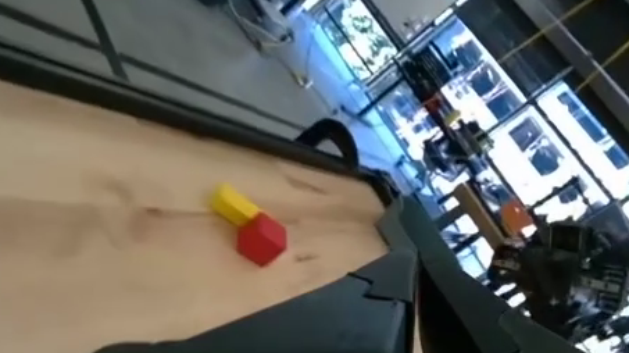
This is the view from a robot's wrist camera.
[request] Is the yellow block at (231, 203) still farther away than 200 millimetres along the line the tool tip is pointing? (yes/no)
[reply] yes
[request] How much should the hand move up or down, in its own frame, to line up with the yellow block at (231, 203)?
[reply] Go 86 millimetres down.
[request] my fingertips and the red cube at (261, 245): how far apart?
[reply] Distance is 290 millimetres.
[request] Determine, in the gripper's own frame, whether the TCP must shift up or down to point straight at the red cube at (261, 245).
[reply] It's down in the gripper's frame.
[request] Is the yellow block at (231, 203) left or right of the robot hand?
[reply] Left, as far as I can tell.
